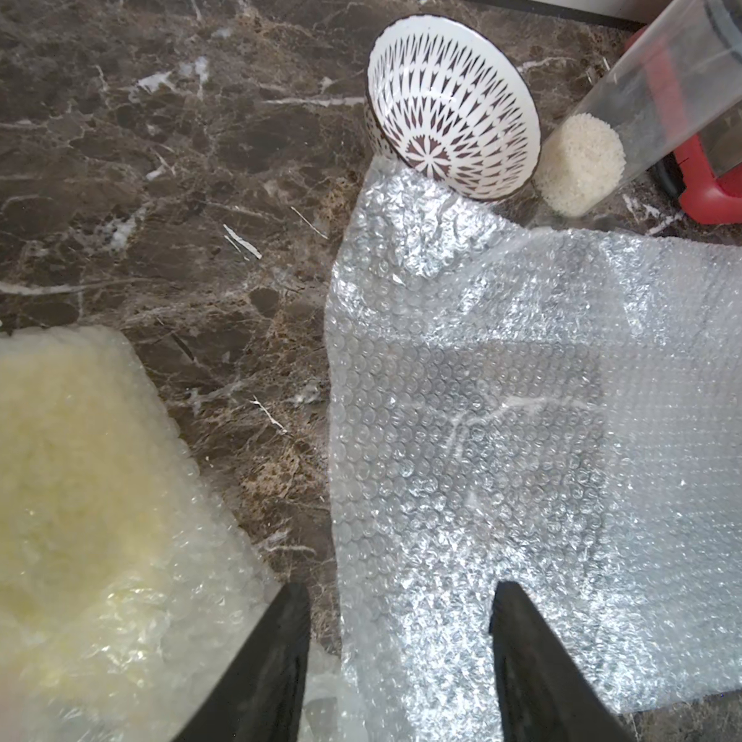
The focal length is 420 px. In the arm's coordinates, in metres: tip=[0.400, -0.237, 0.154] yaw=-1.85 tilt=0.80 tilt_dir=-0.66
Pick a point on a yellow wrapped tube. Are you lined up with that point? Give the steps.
Yellow wrapped tube: at (5, 514)
Spot straight below the gripper: (304, 538)
Offset right in the picture ≈ -0.095 m
Offset up in the picture ≈ 0.017 m
Picture right, in the arm's axes = (cos(yaw), sin(yaw)) = (cos(-1.85), sin(-1.85)) = (-0.276, -0.961)
Picture up, in the arm's axes = (-sin(yaw), cos(yaw)) = (0.961, -0.276)
Move = offset right × picture right + offset up × picture up = -0.095 × (-0.276, -0.961) + 0.017 × (0.961, -0.276) = (0.043, 0.087) m
Target = tip + move = (0.400, -0.237) + (0.043, 0.087) = (0.443, -0.150) m
Length of the move = √(0.043² + 0.087²) = 0.097 m
Lined up (within 0.02 m)? 0.097 ≥ 0.02, so no
